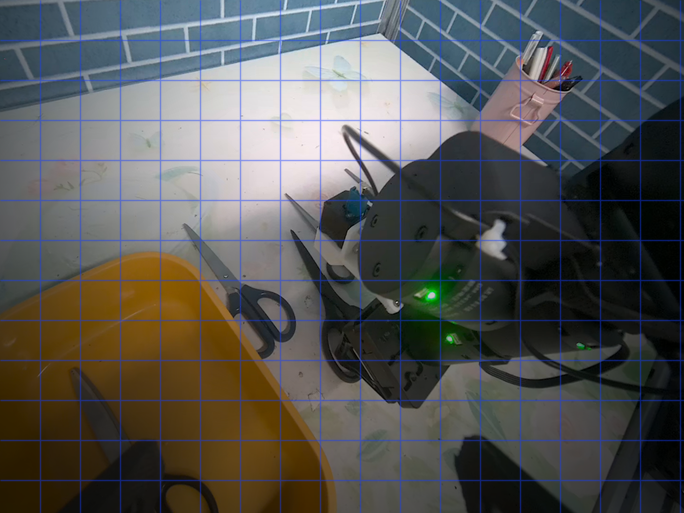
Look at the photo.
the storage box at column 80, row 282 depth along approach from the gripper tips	14.5 centimetres
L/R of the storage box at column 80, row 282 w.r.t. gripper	left
